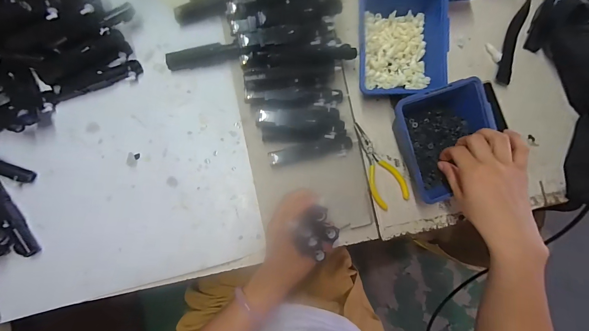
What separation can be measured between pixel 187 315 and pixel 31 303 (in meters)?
0.215

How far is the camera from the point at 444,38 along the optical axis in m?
0.367

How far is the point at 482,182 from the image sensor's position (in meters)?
0.297

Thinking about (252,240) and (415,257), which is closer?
(252,240)

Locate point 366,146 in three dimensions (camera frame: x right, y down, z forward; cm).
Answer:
(10.5, -2.7, 39.5)

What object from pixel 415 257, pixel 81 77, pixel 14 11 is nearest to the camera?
pixel 14 11

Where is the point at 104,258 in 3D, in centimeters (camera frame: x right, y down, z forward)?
(-25.7, 12.5, 36.8)

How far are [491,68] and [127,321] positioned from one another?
3.731ft

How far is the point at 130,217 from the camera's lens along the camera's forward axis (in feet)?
1.239

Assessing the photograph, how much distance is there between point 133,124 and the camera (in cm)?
39.3

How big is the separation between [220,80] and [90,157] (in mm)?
214

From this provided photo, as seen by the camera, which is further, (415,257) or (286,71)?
(415,257)

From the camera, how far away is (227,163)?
0.399 meters

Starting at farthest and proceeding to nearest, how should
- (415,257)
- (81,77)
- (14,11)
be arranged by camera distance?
(415,257) → (81,77) → (14,11)

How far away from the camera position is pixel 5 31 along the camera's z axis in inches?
13.17

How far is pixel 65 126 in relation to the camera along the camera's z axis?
0.390 metres

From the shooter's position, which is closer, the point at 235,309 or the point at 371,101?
the point at 235,309

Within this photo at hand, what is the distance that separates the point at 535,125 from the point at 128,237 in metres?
0.617

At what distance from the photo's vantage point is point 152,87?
0.403 metres

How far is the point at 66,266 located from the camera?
36.6cm

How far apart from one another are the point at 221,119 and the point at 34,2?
0.823 feet

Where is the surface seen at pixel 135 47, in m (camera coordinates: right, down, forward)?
(-0.238, -0.177, 0.406)

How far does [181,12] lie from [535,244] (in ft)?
1.756
